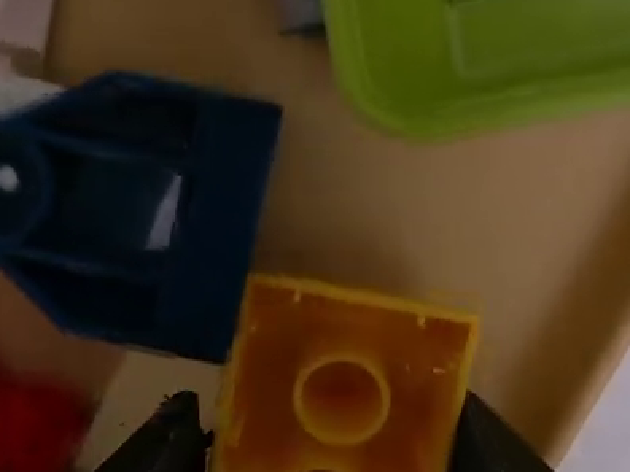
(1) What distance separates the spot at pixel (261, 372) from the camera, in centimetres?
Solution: ~8.5 cm
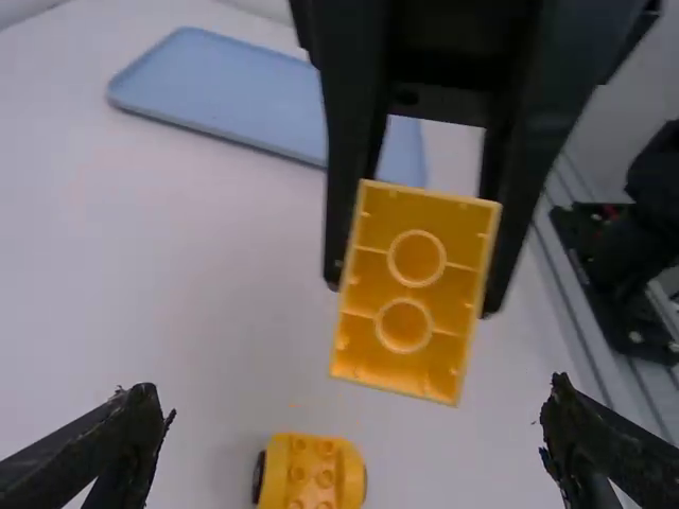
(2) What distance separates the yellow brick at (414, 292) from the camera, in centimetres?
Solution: ~9.8 cm
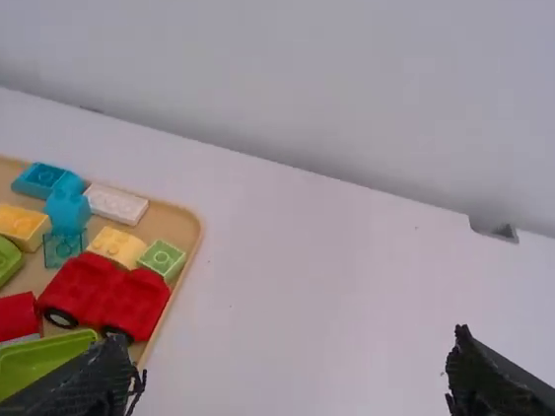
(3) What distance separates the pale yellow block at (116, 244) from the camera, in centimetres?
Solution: ~36.2 cm
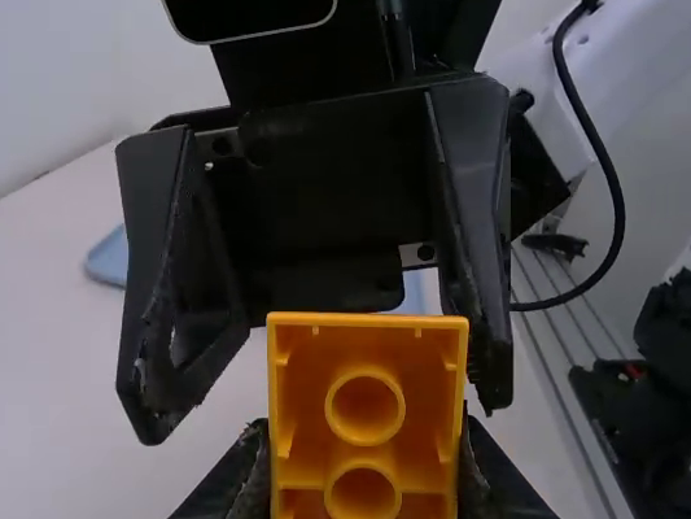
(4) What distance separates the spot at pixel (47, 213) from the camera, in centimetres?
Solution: ~60.7 cm
